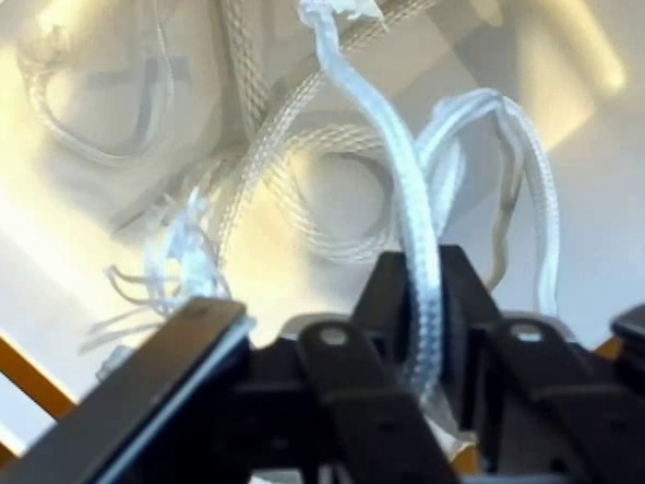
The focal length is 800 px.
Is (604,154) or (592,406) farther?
(604,154)

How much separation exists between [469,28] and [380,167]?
99 mm

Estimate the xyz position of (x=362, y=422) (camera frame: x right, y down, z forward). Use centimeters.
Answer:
(0.5, 2.3, 10.3)

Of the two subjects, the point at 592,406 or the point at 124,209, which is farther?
the point at 124,209

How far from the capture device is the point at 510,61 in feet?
1.641

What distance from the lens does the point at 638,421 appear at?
0.344 ft

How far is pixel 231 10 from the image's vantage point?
44.7 centimetres

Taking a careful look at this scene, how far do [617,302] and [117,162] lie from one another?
11.07 inches

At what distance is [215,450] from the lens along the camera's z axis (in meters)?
0.100

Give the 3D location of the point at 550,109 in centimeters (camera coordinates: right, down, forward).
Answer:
(14.4, -8.4, 51.6)

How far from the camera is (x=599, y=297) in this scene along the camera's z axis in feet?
1.306

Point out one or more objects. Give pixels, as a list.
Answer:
- rope (393, 141)

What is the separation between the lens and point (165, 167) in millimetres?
472

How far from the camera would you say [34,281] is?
47.8 cm

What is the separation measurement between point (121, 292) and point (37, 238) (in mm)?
60

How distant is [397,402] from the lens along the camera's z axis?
0.107 m

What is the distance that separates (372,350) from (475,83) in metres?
0.398
